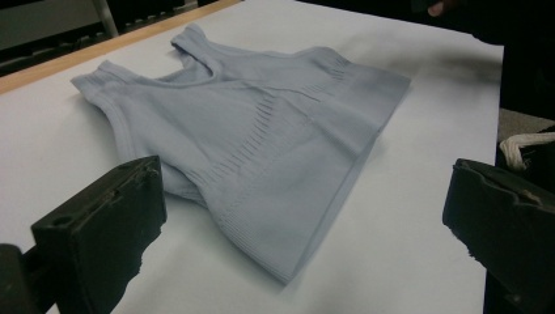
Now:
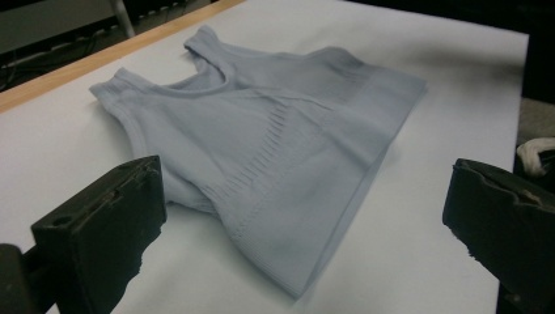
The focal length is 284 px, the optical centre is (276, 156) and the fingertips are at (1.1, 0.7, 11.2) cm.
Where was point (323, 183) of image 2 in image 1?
[312, 172]
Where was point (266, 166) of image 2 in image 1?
[253, 154]
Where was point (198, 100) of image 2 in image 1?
[184, 89]
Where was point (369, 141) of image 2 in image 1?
[357, 132]
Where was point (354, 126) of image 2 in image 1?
[341, 116]
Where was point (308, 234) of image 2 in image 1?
[297, 221]
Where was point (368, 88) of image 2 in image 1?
[355, 84]
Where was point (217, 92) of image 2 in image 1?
[204, 83]
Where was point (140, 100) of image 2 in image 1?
[125, 89]
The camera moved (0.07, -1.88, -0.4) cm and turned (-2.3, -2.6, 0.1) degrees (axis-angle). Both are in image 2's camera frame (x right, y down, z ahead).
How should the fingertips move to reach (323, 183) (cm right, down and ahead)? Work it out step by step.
Same point in image 1: (312, 172)
Lens distortion: small
With the camera's turn undone = (312, 172) rotated by (2.3, 2.6, -0.1) degrees = (325, 161)
Parallax in y = 161 - 183 = -22 px
Pixels from centre = 161 - 156 = 5 px
Depth = (focal length * move down - pixels from centre * move ahead) / parallax = (284 * (-1.88) - 5 * (-0.4)) / (-22) = (-533.92 - (-2)) / (-22) = -531.92 / (-22) = 24.2 cm
Right of the camera = (x - centre x) * depth / focal length = (323 - 276) * 24.2 / 284 = 4.0 cm
Down from the camera = (y - centre y) * depth / focal length = (183 - 156) * 24.2 / 284 = 2.3 cm
From the fingertips = (right, down, depth) - fingertips = (4.0, 2.3, 24.2) - (1.1, 0.7, 11.2) = (2.9, 1.6, 13.0) cm
Between the fingers? no
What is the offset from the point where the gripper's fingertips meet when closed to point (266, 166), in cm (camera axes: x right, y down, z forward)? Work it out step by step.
Same point in image 1: (253, 154)
Lens distortion: small
With the camera's turn undone = (253, 154) rotated by (2.3, 2.6, -0.1) degrees = (266, 143)
Parallax in y = 143 - 166 = -23 px
Pixels from centre = 143 - 156 = -13 px
Depth = (focal length * move down - pixels from centre * move ahead) / parallax = (284 * (-1.88) - (-13) * (-0.4)) / (-23) = (-533.92 - 5.2) / (-23) = -539.12 / (-23) = 23.4 cm
Right of the camera = (x - centre x) * depth / focal length = (266 - 276) * 23.4 / 284 = -0.8 cm
Down from the camera = (y - centre y) * depth / focal length = (166 - 156) * 23.4 / 284 = 0.8 cm
From the fingertips = (right, down, depth) - fingertips = (-0.8, 0.8, 23.4) - (1.1, 0.7, 11.2) = (-1.9, 0.1, 12.2) cm
Between the fingers? no
